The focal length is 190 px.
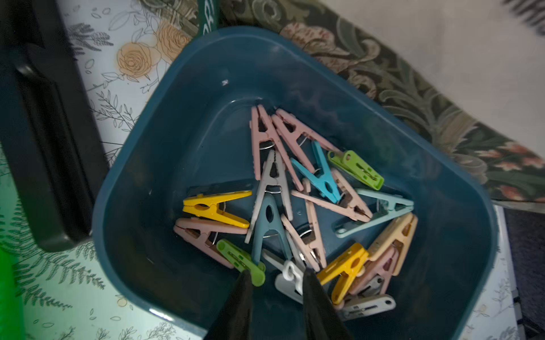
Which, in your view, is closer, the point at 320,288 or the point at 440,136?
the point at 320,288

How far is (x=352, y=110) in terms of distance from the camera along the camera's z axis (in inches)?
5.02

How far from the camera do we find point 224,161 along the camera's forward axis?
0.547 ft

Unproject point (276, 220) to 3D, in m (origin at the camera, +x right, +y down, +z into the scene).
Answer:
(0.001, 0.039, 0.161)

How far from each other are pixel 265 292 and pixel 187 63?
168 mm

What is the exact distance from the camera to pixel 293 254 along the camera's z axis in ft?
0.55

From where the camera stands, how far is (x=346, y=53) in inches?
4.31

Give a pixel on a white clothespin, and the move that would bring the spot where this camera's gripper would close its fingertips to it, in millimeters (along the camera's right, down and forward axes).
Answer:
(290, 279), offset (12, 36, 68)

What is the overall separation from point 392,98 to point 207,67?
0.388 ft

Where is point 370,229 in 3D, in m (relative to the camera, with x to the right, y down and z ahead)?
(0.091, 0.052, 0.184)

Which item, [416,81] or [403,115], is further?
[403,115]

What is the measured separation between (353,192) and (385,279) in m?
0.08

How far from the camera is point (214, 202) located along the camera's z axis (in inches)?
6.11

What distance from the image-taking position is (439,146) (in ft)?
0.45

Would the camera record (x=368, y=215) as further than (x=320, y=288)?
Yes

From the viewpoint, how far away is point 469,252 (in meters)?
0.14

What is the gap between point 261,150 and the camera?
0.17 m

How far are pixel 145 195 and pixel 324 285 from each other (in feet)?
0.55
